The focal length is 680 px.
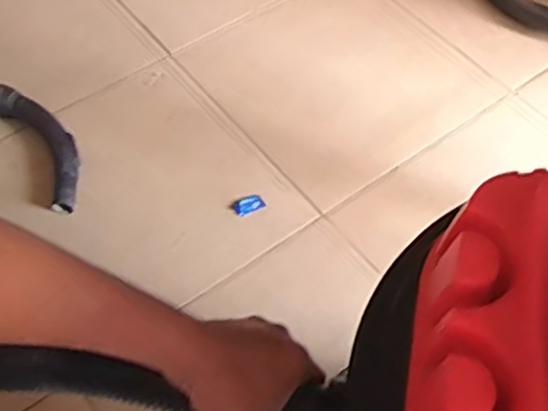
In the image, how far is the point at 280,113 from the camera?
1074 mm

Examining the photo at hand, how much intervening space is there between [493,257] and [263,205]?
2.147 ft

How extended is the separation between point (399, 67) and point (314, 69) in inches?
5.67

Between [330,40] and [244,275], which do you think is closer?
[244,275]

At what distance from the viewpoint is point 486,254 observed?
1.063 ft

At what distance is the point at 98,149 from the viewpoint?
100.4 cm

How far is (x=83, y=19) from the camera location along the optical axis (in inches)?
47.22

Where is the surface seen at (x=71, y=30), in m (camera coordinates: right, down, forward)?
(-0.360, -0.311, 1.187)

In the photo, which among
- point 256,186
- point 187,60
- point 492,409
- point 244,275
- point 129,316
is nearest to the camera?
point 492,409

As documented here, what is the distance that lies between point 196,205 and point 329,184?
0.652 feet

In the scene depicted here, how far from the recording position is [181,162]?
99.9cm

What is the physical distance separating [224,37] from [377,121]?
0.996ft

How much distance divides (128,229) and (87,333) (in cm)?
58.9

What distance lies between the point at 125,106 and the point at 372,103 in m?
0.393

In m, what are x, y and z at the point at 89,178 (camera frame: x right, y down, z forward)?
(-0.268, -0.039, 0.974)

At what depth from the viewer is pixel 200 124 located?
104.2 cm

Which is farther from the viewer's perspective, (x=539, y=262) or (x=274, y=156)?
(x=274, y=156)

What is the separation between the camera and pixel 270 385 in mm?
405

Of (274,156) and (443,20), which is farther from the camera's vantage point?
(443,20)

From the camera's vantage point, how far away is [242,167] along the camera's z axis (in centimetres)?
100.2

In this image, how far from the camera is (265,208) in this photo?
0.961m

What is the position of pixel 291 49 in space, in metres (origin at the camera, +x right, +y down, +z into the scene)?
(0.029, -0.266, 1.152)

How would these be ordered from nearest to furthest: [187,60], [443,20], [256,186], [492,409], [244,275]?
[492,409] → [244,275] → [256,186] → [187,60] → [443,20]
